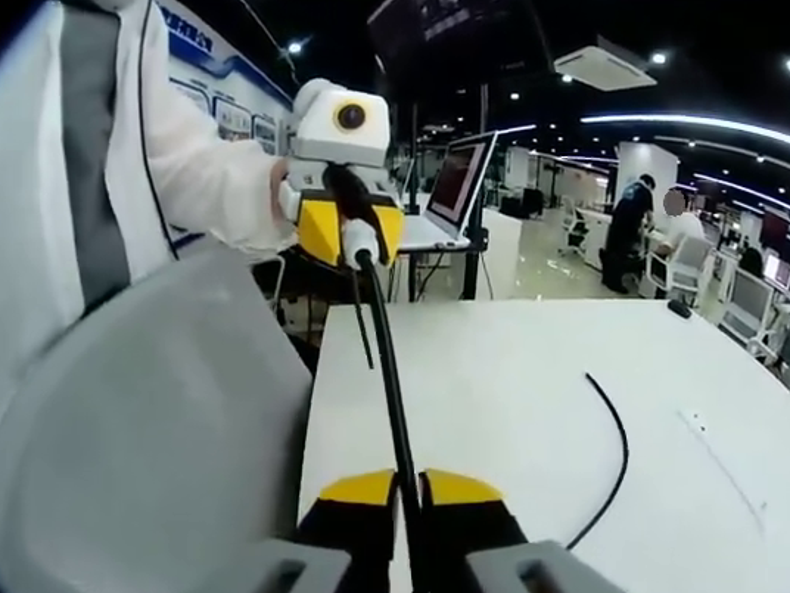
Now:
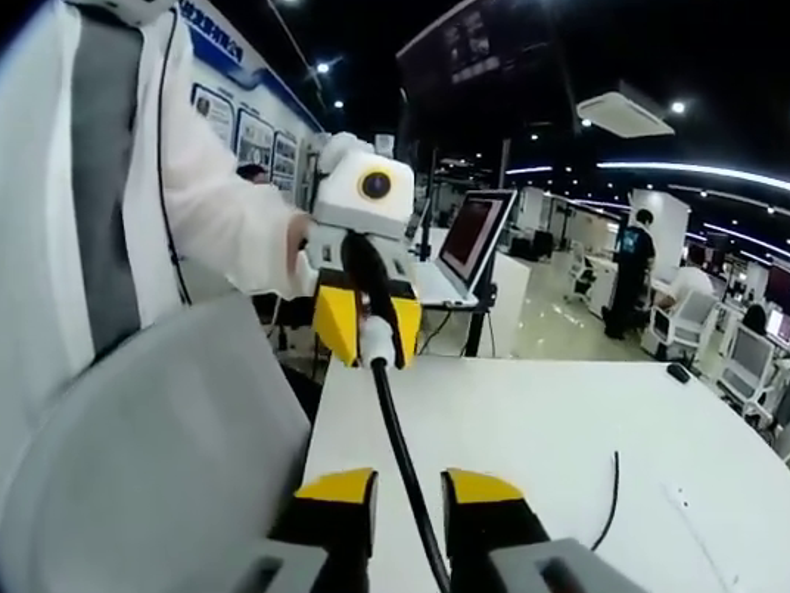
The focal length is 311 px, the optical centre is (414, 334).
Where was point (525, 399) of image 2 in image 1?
[527, 337]
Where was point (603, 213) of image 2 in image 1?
[591, 168]
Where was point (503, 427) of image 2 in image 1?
[507, 363]
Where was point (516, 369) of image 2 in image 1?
[516, 309]
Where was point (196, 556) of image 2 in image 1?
[199, 518]
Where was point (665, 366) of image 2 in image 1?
[666, 303]
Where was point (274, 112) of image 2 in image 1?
[250, 97]
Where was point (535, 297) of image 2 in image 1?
[529, 254]
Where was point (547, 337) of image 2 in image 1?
[545, 291]
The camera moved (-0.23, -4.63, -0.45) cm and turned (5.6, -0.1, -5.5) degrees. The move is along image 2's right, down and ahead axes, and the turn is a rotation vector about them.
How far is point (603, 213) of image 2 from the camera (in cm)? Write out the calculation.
Same point in image 1: (591, 168)
Lens distortion: too large to triangulate
Depth: about 473.2 cm
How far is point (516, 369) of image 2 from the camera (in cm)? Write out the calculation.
Same point in image 1: (516, 309)
Lens distortion: small
Without the rotation = (516, 309) rotated by (-5.6, 0.1, 5.5) degrees = (517, 349)
Disparity in y = 349 - 369 = -20 px
Pixels from centre = 349 - 334 = 15 px
Depth = (focal length * move down - pixels from centre * move ahead) / disparity = (311 * (-4.63) - 15 * (-0.45)) / (-20) = (-1439.93 - (-6.75)) / (-20) = -1433.18 / (-20) = 71.7 cm
